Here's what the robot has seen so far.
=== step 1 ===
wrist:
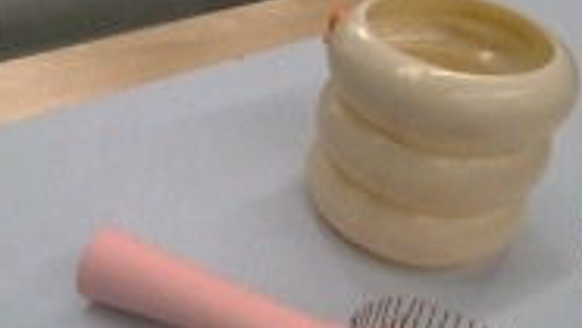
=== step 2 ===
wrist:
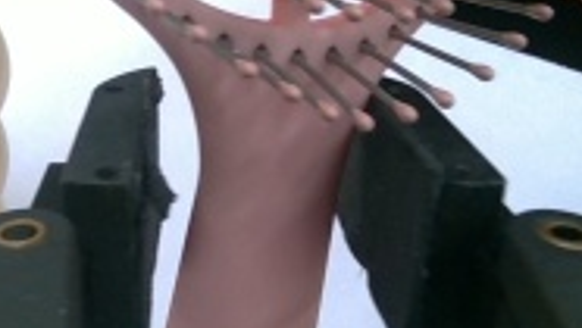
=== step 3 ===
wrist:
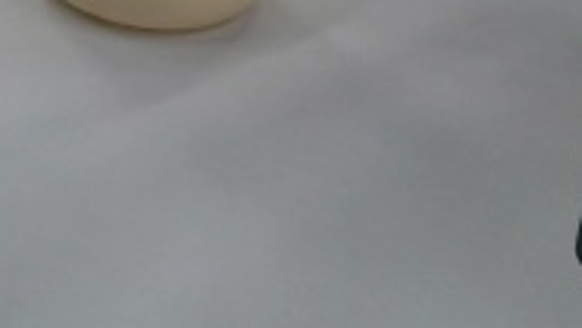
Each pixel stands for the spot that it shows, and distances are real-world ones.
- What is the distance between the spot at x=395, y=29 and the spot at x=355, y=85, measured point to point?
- ~0.058 m
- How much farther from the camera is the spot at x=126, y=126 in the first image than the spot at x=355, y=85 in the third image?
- 0.110 m
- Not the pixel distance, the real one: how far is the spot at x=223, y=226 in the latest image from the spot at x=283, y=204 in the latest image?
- ~0.022 m
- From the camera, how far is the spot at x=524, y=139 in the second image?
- ~0.399 m
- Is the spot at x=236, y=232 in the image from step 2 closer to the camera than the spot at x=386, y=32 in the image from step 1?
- yes
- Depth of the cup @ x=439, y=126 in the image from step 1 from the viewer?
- ~0.273 m
